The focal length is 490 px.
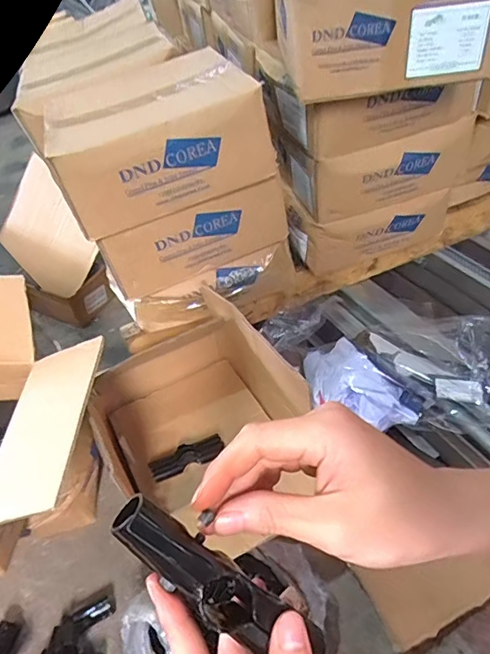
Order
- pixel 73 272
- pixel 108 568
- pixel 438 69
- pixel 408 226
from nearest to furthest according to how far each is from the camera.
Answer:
pixel 438 69 < pixel 108 568 < pixel 408 226 < pixel 73 272

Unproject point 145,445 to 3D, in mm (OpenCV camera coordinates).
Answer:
(-181, 215, 888)

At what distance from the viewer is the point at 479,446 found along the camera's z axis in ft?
2.687

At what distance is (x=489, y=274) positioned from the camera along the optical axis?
1.097 metres

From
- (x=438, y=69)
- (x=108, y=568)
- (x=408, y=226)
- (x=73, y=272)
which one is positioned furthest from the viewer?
(x=73, y=272)

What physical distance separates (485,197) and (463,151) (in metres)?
0.239

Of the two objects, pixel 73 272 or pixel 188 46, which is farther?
pixel 188 46

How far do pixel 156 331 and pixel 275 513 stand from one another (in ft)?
2.268

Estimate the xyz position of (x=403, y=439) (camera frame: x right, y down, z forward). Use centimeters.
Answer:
(28.5, 20.3, 88.1)

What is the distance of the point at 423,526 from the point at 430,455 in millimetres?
669

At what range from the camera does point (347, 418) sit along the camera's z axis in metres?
0.252

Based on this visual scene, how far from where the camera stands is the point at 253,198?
30.59 inches

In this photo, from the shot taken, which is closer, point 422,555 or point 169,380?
point 422,555

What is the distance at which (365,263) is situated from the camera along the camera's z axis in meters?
1.045

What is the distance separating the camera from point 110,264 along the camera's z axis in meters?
0.765

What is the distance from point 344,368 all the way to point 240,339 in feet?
0.619

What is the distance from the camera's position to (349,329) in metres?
1.014

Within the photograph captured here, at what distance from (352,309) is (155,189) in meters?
0.525

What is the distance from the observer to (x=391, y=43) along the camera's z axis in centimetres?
63.0

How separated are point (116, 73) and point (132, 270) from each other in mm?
355

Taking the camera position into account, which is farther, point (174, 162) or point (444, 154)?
point (444, 154)

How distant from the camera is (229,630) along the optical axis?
249 mm

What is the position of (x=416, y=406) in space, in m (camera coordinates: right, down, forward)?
(0.296, 0.137, 0.843)
